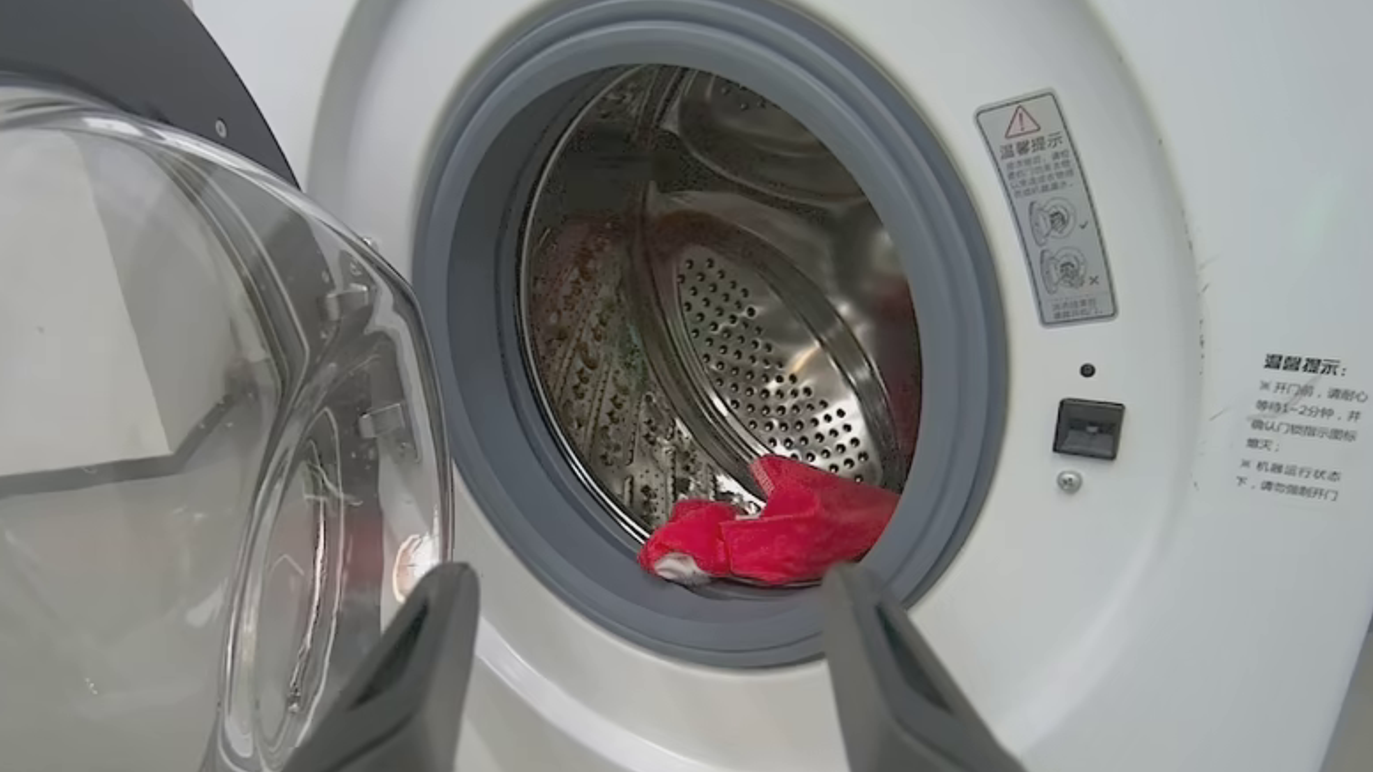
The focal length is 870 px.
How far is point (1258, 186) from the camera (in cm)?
24.9
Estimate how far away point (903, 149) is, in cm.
31.7
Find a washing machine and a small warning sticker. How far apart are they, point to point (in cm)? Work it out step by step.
Washing machine: at (917, 151), depth ≈ 31.4 cm
Small warning sticker: at (1027, 137), depth ≈ 29.4 cm
Difference in the image plane ≈ 3.1 cm
Depth difference = 31.4 − 29.4 = 2.0 cm
Distance = √(difference in the image plane² + depth difference²) = √(3.1² + 2.0²) = 3.7 cm
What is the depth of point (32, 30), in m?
0.277
